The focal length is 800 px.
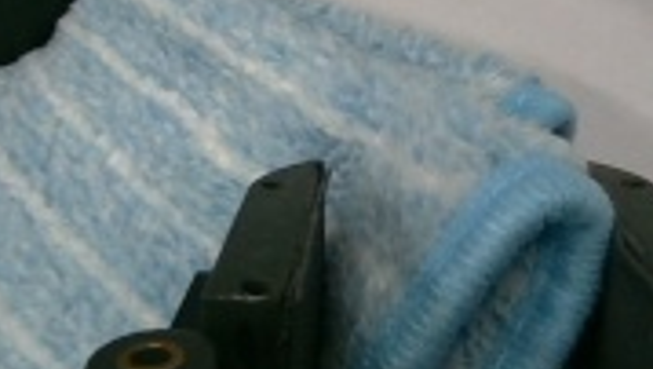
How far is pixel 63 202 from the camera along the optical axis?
12.1 cm

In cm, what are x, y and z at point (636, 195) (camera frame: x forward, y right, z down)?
(8.5, 3.4, 0.1)

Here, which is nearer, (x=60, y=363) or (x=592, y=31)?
(x=60, y=363)

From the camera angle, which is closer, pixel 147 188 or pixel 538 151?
pixel 538 151

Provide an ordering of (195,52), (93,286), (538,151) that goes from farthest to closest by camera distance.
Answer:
1. (195,52)
2. (93,286)
3. (538,151)

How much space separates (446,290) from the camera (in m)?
0.080

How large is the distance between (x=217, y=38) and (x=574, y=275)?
0.235ft

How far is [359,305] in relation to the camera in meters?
0.088

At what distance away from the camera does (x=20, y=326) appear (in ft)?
0.354

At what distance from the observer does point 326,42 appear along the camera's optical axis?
120 millimetres

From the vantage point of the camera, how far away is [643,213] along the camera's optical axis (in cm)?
8.0

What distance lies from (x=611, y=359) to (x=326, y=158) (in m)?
0.042

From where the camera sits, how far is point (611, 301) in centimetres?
8.0

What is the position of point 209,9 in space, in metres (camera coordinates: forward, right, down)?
(0.133, -0.019, -0.029)

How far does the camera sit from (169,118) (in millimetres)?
122

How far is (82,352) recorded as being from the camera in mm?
102

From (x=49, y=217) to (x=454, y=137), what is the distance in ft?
0.209

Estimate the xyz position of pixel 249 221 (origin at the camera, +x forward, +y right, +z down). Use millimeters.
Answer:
(85, -8, 4)

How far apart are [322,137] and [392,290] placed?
0.028 meters

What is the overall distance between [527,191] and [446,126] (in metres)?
0.017

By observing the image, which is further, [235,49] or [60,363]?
[235,49]

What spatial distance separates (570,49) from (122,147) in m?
0.074

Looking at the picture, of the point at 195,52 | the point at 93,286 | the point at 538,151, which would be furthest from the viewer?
the point at 195,52
